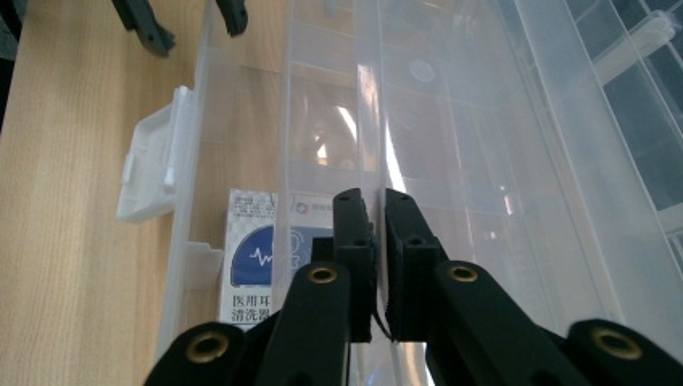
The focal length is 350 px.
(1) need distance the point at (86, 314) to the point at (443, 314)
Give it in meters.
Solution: 0.237
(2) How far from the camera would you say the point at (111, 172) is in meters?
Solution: 0.255
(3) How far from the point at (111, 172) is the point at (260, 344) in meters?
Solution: 0.250
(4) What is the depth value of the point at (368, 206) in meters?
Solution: 0.107
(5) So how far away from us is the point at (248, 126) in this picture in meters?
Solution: 0.314
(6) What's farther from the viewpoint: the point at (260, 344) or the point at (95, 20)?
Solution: point at (95, 20)
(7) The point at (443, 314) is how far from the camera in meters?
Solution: 0.065
